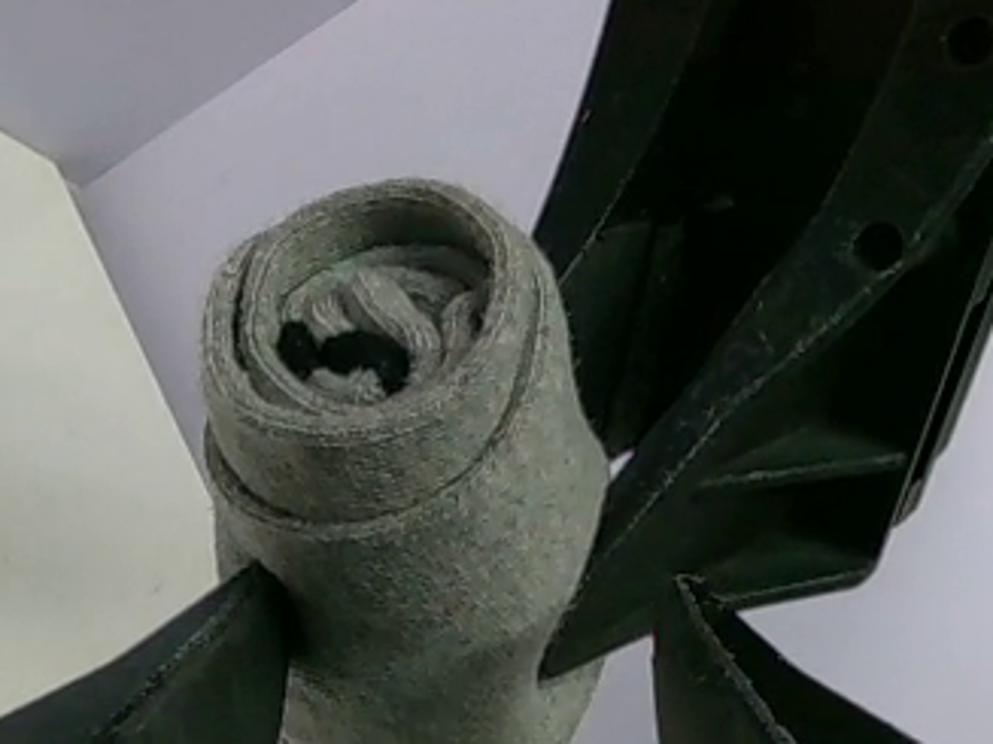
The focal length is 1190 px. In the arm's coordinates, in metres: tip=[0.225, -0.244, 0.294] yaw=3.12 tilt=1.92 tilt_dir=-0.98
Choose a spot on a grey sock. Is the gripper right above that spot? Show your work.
Grey sock: at (408, 463)
Going straight down, the gripper lands at: (467, 595)
Gap right in the image: about -0.021 m
Gap up in the image: about -0.021 m (measured in the arm's xy plane; from this camera angle, the point appears above the landing spot)
Image right, in the arm's axes = (cos(yaw), sin(yaw)) = (cos(3.12), sin(3.12)) = (-1.000, 0.022)
Image up, in the arm's axes = (-sin(yaw), cos(yaw)) = (-0.022, -1.000)
Move = gap right * image right + gap up * image up = -0.021 * (-1.000, 0.022) + (-0.021) * (-0.022, -1.000) = (0.021, 0.021) m
Goal = tip + move = (0.225, -0.244) + (0.021, 0.021) = (0.246, -0.223) m
Length of the move = sqrt(0.021^2 + 0.021^2) = 0.030 m
Lined up (within 0.02 m)? 0.030 >= 0.02, so no
